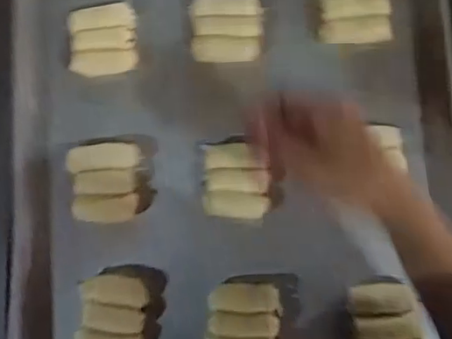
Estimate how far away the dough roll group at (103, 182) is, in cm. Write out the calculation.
Opposite edges: (104, 141), (103, 223)
Real size ≈ 8.7 cm
Size in pixels = √((104 − 103)² + (223 − 141)²) = 82 px
Focal length ≈ 570 px
Depth = focal length × real size / size in pixels = 570 × 8.7 / 82 = 60.5 cm
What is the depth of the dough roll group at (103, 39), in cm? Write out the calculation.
Opposite edges: (103, 4), (103, 76)
Real size ≈ 8.1 cm
Size in pixels = 76 − 4 = 72 px
Depth = focal length × real size / size in pixels = 570 × 8.1 / 72 = 64.1 cm
